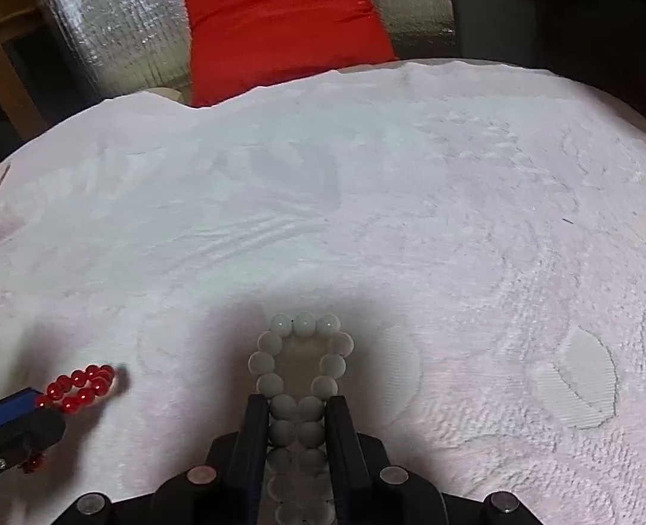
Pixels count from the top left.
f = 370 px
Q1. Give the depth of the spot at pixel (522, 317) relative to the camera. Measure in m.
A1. 0.158

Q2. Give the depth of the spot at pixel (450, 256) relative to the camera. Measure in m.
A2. 0.191

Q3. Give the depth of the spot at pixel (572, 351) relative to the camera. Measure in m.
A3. 0.139

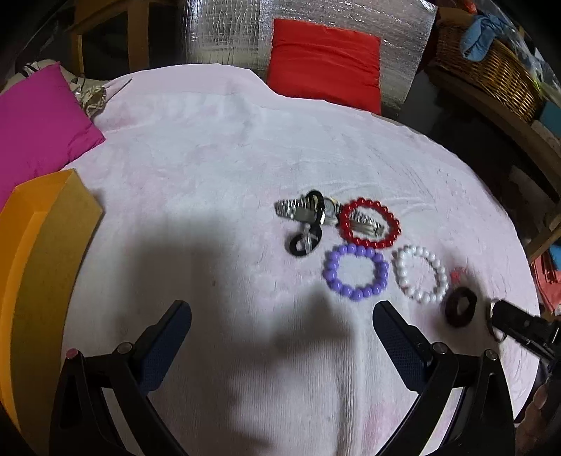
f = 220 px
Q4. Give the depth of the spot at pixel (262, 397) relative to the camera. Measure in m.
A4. 0.113

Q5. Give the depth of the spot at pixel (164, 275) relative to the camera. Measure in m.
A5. 0.154

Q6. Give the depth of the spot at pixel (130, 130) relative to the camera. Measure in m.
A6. 0.315

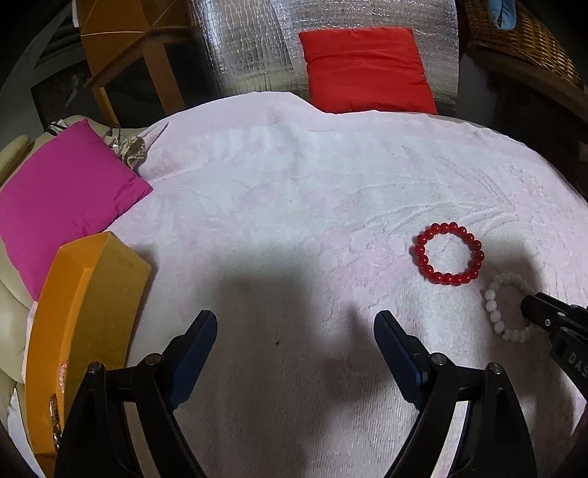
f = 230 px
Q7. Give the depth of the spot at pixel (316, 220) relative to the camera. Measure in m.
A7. 0.215

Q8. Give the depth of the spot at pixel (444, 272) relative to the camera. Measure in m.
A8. 0.149

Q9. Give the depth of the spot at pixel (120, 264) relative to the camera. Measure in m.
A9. 0.158

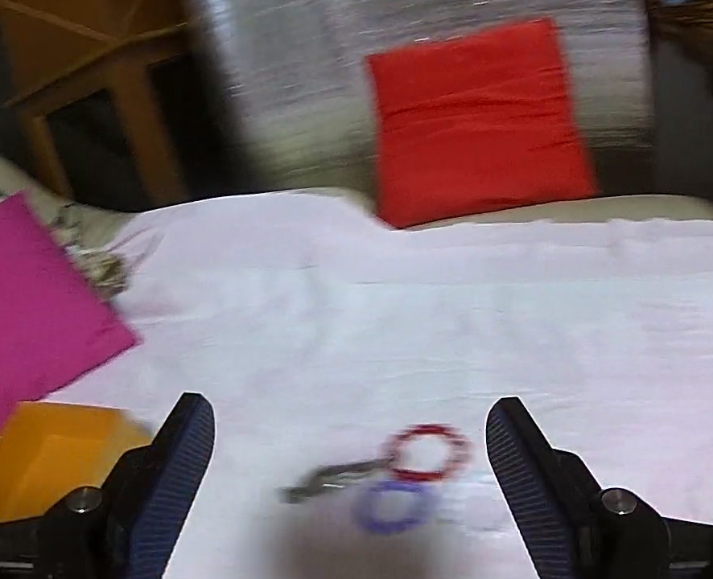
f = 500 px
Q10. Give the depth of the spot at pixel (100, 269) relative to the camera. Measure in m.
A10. 0.743

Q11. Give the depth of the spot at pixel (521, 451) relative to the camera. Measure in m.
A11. 0.093

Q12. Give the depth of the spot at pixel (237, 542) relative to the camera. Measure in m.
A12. 0.367

